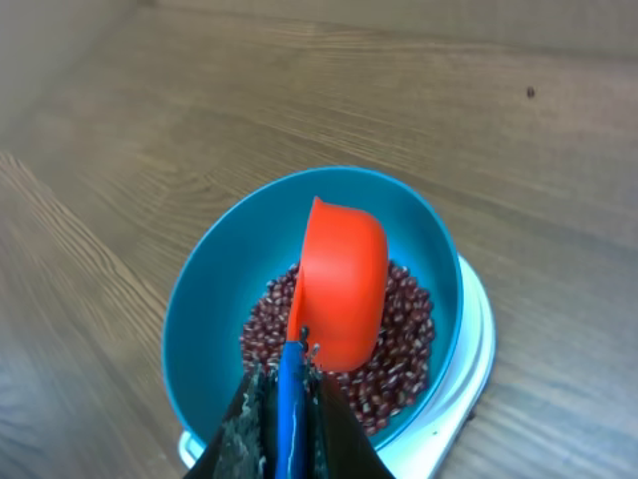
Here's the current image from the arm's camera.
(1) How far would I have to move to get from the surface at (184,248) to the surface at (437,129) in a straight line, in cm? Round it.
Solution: 27 centimetres
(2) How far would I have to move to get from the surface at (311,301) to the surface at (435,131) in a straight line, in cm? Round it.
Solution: 28 centimetres
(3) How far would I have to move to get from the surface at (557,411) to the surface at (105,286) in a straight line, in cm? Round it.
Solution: 41 centimetres
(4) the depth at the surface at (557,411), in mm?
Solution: 244 millimetres
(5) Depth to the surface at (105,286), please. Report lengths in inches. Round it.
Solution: 18 inches
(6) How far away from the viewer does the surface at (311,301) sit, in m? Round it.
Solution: 0.15 metres
